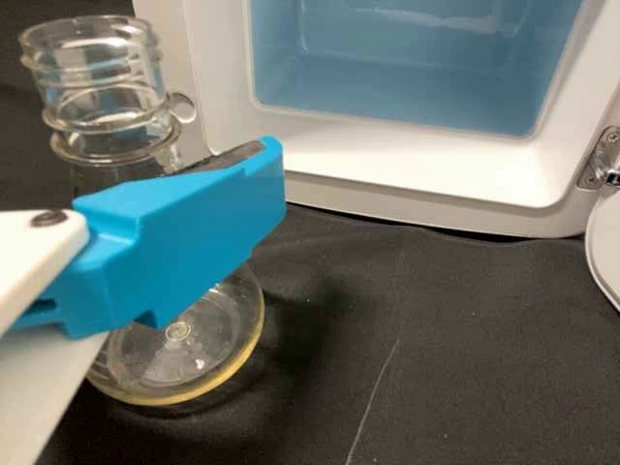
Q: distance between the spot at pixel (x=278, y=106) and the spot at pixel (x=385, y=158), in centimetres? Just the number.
10.5
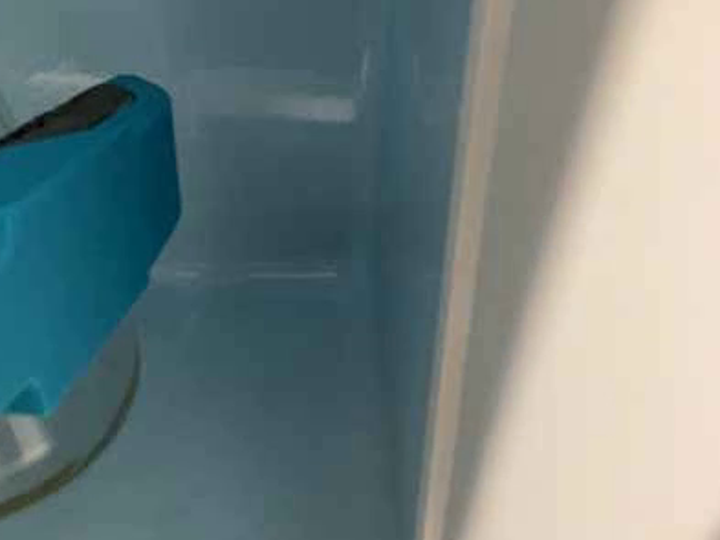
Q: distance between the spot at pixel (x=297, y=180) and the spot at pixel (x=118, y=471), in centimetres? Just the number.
9.9
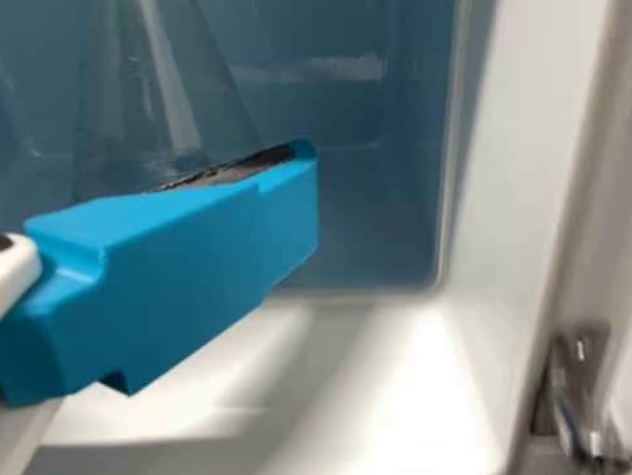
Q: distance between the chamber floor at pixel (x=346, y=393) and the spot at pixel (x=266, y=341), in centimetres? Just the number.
3.6
